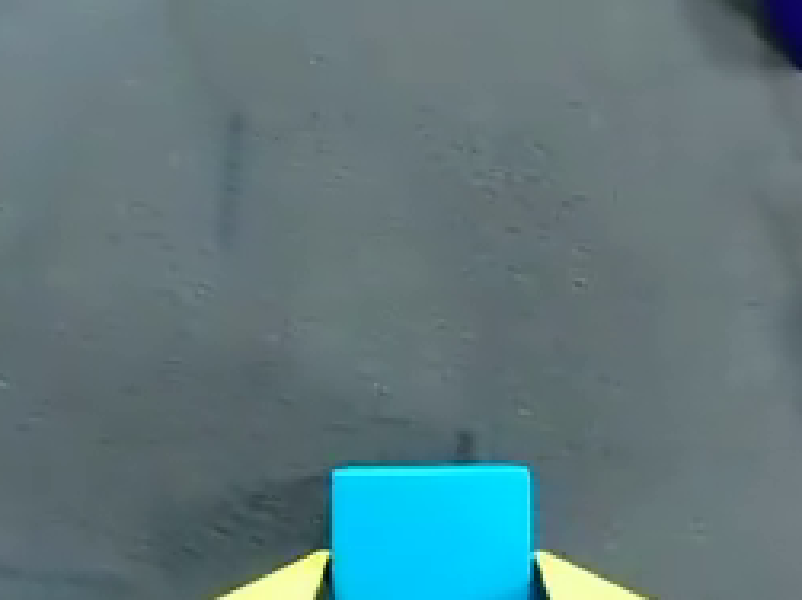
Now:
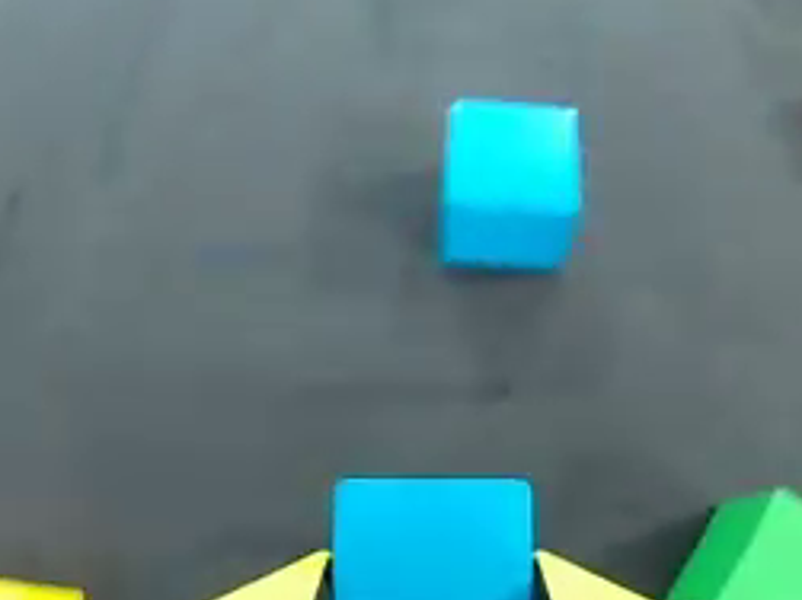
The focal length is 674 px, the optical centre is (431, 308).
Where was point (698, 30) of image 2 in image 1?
[696, 168]
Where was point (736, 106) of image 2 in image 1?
[738, 306]
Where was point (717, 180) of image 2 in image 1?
[701, 438]
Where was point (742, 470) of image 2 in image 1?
out of view
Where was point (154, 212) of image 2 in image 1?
out of view
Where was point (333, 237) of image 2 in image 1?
[176, 569]
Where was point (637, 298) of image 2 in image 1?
out of view
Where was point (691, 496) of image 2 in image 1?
out of view
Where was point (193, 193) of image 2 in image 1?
out of view
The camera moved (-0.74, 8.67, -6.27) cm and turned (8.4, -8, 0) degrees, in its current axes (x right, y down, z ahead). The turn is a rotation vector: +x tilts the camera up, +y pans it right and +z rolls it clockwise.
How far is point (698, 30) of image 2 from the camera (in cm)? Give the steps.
Match in image 1: (696, 168)
Lens distortion: too large to triangulate
Depth ≈ 21.2 cm
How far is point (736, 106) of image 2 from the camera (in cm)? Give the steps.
Match in image 1: (738, 306)
Lens distortion: too large to triangulate
Depth ≈ 19.8 cm
